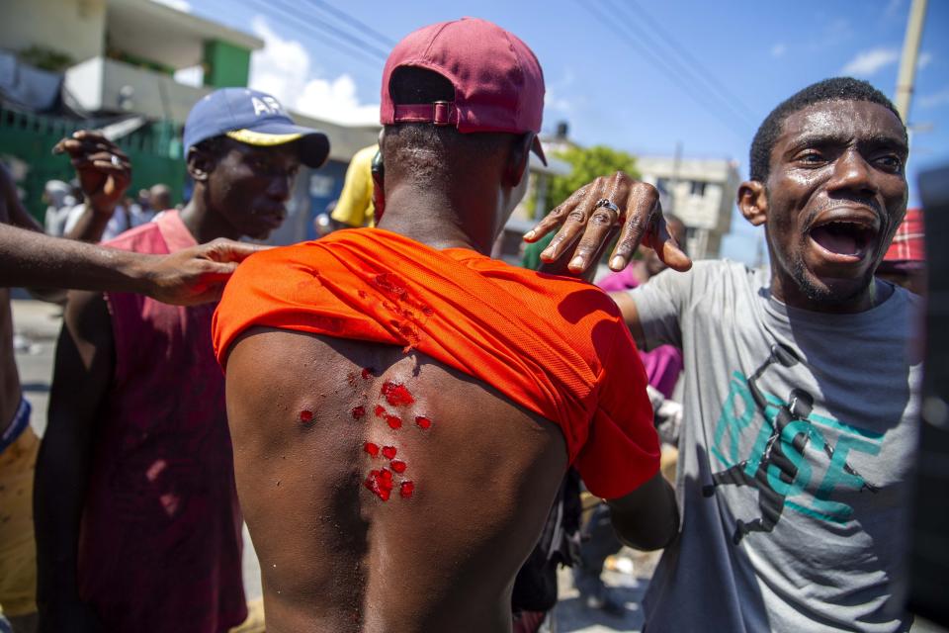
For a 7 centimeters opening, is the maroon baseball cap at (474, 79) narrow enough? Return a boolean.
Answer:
False
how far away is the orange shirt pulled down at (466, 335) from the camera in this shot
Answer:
About 78.2 centimeters.
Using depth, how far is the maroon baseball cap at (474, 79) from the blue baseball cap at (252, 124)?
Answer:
Approximately 68.5 centimeters.
